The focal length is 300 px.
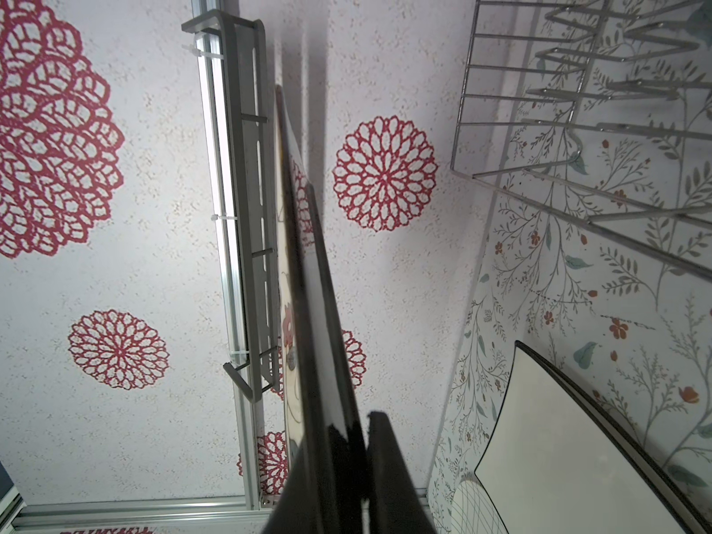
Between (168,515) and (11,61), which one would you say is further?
(168,515)

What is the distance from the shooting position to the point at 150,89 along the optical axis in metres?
0.395

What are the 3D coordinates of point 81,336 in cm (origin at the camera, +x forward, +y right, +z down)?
(52.6, -49.2, 11.6)

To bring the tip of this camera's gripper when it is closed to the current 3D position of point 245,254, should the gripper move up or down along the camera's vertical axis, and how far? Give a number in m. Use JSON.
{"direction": "up", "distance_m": 0.064}

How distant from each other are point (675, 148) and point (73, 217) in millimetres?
708

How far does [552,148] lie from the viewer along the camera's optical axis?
34.6 cm

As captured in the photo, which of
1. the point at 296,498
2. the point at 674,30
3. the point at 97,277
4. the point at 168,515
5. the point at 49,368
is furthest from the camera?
the point at 168,515

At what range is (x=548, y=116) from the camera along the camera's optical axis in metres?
0.352

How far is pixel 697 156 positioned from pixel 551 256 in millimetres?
148

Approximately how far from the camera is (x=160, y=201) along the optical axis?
453 millimetres

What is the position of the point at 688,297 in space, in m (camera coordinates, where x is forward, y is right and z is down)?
(0.219, 0.237, 0.020)

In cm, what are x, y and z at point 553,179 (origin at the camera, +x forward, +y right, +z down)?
(34.0, 22.2, -9.3)

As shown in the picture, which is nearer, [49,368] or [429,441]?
[49,368]

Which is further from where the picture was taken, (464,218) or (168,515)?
(168,515)

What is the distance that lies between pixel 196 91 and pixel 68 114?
6.96 inches

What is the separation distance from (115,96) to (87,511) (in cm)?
85.2

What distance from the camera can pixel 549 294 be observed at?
13.74 inches

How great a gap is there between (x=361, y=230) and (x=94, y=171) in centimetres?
40.8

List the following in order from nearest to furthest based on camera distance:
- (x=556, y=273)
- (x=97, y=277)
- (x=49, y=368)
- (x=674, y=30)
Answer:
(x=674, y=30) → (x=556, y=273) → (x=97, y=277) → (x=49, y=368)

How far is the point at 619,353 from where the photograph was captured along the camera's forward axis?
0.268m

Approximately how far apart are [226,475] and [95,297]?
47.7 cm

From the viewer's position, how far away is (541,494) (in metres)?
0.310

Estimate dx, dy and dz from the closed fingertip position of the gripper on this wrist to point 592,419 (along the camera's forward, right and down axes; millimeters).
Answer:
(165, 203, 72)

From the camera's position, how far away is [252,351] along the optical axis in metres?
0.423

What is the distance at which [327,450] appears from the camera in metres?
0.070

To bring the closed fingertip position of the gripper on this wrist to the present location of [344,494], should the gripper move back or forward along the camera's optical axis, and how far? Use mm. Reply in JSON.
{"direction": "back", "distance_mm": 27}

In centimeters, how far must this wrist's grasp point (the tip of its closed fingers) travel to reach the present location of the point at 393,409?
63.8
